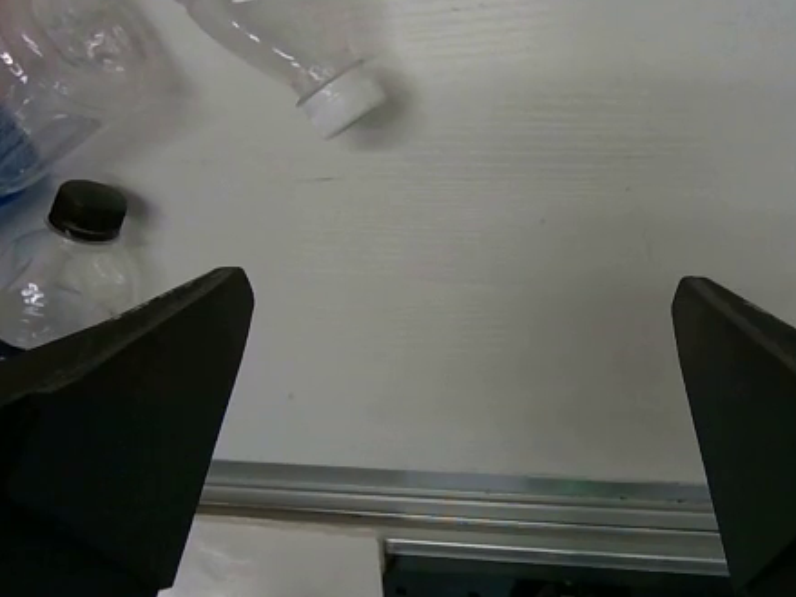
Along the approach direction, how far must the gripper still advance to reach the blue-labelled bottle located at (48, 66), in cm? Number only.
13.9

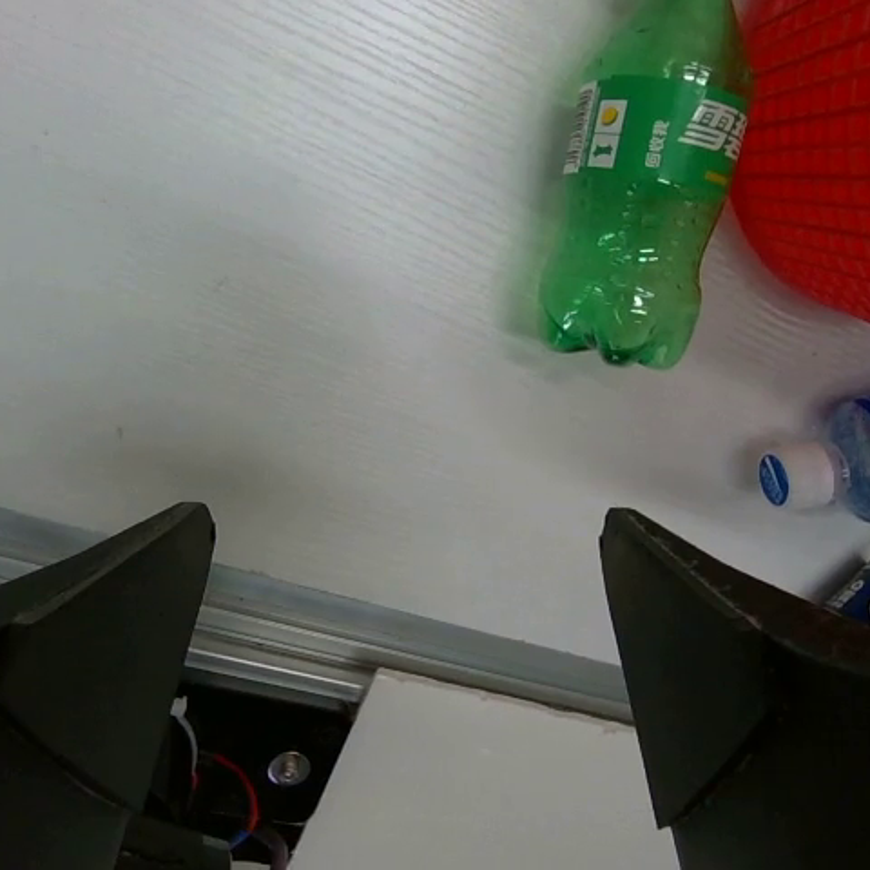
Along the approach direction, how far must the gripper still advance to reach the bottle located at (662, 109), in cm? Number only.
15.1

